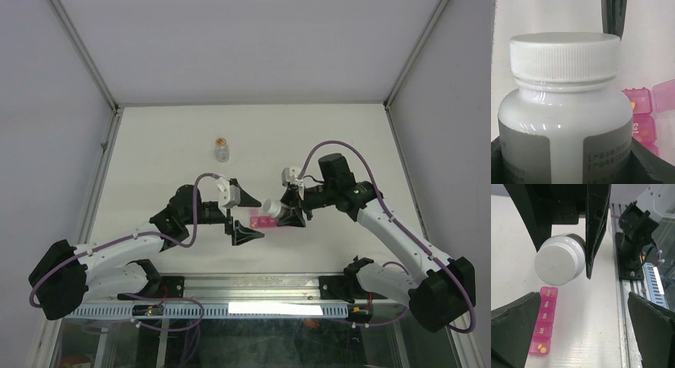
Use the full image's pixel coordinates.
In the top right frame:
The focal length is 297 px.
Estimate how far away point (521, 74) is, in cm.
9.5
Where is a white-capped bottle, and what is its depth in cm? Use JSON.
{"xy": [566, 170], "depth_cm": 9.4}
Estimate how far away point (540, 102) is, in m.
0.094
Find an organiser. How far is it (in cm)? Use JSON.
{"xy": [641, 114], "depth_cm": 29.1}
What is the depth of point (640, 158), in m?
0.108
